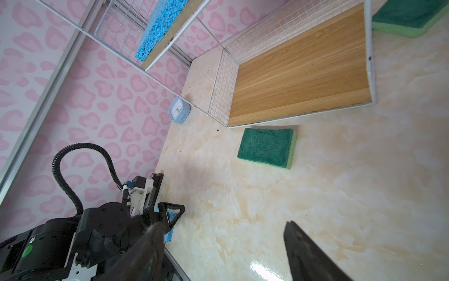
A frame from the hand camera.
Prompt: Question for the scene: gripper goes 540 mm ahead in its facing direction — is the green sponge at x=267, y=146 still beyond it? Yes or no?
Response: No

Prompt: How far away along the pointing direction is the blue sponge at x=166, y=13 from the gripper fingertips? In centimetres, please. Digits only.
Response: 16.2

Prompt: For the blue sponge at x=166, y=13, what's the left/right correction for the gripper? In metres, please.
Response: 0.068 left

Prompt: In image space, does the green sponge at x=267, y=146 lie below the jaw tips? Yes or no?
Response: No

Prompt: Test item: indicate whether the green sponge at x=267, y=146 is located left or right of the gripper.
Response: right

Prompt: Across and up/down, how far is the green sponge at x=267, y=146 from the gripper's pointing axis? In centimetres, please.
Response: 8.7 right, 6.3 down

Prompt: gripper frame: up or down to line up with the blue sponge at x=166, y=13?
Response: up

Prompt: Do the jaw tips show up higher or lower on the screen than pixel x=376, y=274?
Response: Higher

